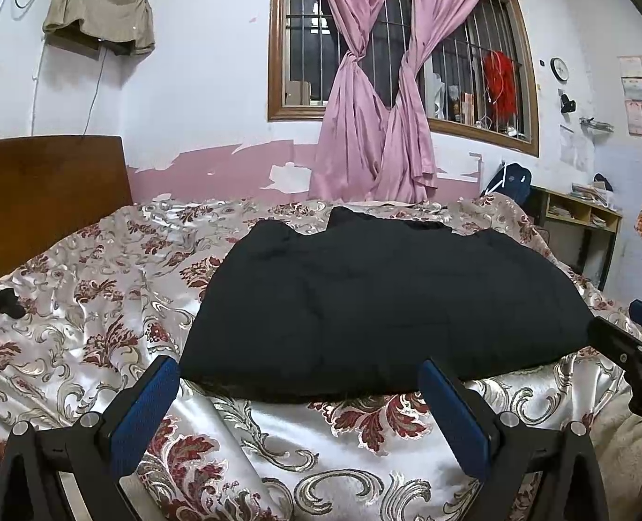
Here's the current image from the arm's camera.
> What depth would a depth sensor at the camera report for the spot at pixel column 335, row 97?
1.34 m
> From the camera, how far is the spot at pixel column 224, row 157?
1.43 m
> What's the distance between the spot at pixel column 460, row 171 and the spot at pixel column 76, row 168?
2.00 m
